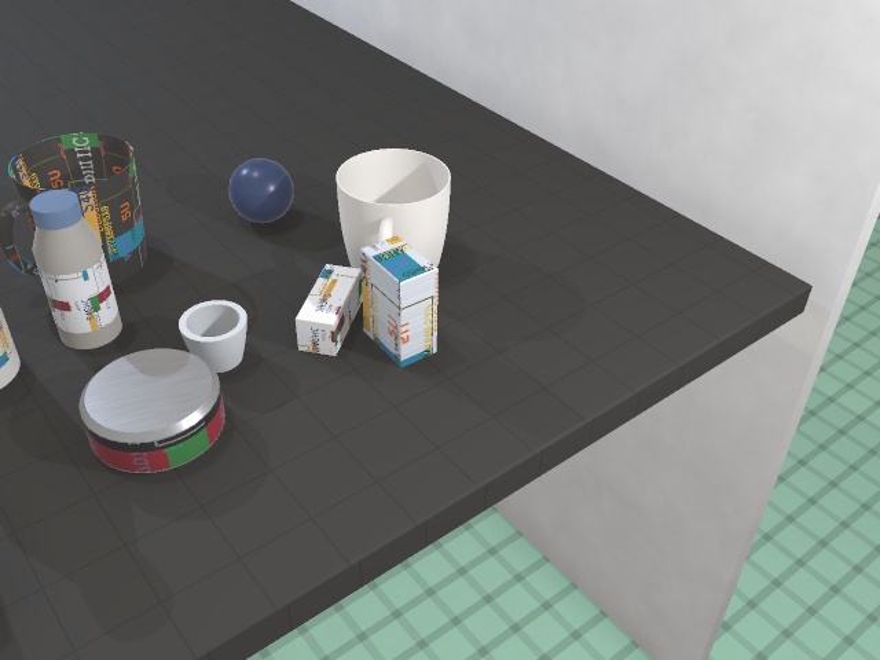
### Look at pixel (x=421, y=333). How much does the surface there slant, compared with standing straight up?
about 0°

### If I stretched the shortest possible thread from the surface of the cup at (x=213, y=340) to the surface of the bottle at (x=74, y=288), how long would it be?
about 0.06 meters

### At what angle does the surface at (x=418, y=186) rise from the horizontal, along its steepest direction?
about 87°

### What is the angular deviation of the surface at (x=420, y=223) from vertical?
about 2°

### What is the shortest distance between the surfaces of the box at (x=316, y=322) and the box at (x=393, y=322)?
about 0.01 meters

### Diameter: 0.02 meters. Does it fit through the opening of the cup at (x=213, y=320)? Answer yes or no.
yes

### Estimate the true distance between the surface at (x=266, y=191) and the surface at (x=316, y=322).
about 0.17 meters

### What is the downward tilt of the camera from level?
about 39°

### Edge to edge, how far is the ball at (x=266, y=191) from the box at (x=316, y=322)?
about 0.10 meters

